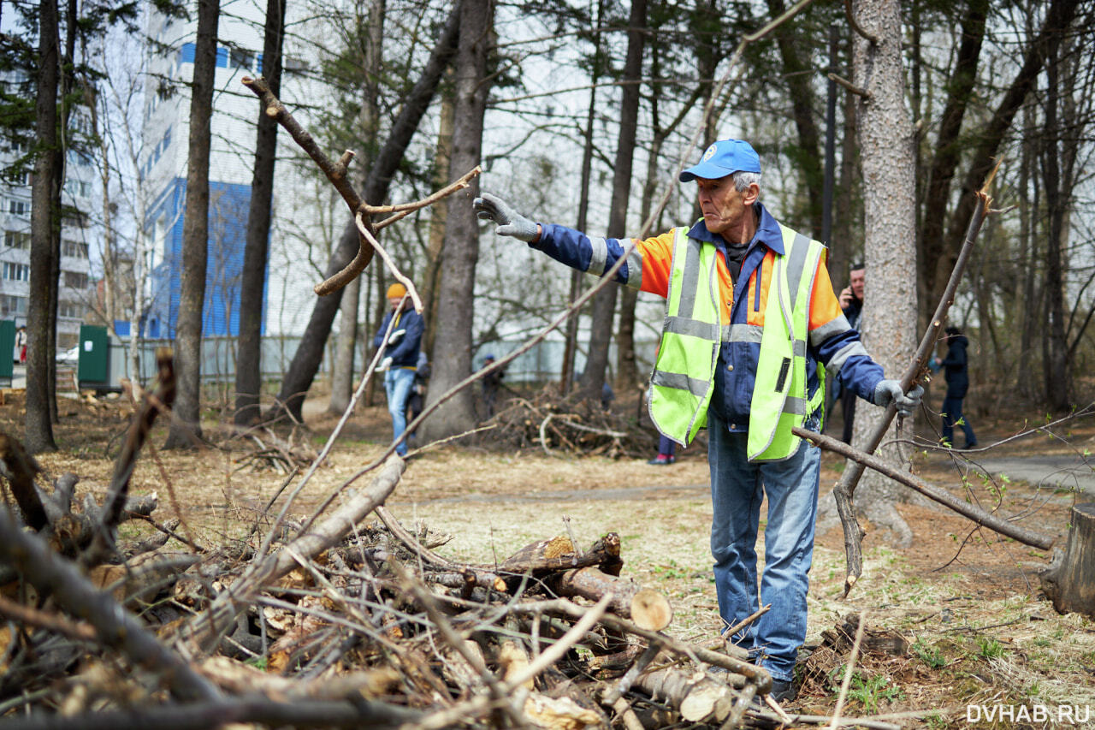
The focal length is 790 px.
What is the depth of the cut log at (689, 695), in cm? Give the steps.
Opposite edges: (643, 674), (728, 714)
Physical size ≈ 29.0 cm
Apparent size = √((728 − 643)² + (714 − 674)²) = 94 px
Distance from the camera = focal length × physical size ÷ apparent size = 790 × 29.0 ÷ 94 = 243.7 cm
